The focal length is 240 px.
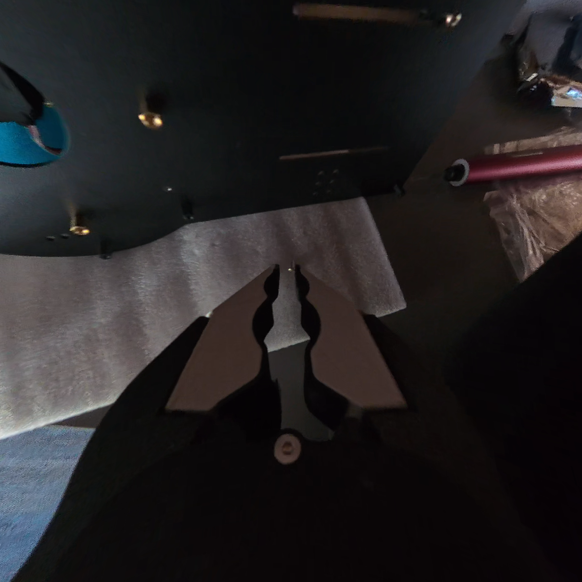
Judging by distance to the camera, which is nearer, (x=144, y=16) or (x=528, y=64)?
(x=144, y=16)

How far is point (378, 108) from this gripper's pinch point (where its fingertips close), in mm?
93

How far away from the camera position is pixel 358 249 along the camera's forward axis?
17.1cm

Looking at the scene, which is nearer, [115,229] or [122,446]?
[122,446]

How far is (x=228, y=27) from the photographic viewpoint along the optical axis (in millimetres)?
79

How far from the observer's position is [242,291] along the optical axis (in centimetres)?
10.9

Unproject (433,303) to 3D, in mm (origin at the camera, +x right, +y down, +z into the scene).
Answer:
(100, 9, 170)

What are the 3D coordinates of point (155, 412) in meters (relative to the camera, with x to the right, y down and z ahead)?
(-0.034, 0.031, 0.062)

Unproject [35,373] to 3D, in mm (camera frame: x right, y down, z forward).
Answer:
(-137, 45, 131)

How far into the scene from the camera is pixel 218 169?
0.125 metres

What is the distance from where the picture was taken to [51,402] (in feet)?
0.424

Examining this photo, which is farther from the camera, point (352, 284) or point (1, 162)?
point (352, 284)

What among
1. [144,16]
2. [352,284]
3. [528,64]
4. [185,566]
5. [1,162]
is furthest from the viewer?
[528,64]

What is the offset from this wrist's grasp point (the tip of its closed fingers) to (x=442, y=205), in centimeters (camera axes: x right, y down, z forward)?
(11.6, -5.1, 3.5)

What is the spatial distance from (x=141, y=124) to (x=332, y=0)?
0.081 m

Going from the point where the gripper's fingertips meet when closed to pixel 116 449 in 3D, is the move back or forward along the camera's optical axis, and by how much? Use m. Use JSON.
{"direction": "back", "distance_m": 0.098}

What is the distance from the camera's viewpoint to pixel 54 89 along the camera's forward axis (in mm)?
80

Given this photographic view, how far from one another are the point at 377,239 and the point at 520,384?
0.127 meters

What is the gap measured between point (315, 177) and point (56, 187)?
128 mm

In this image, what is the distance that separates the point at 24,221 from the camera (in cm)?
11.6

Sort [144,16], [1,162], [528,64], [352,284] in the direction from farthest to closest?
[528,64] → [352,284] → [1,162] → [144,16]

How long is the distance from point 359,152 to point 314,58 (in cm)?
5.8

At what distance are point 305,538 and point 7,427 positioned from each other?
0.173m

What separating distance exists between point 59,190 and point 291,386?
151mm

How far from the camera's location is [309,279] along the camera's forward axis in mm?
118

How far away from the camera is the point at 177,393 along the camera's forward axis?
6.7 centimetres

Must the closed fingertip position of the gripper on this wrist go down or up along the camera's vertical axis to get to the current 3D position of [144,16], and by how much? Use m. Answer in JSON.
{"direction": "up", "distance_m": 0.067}
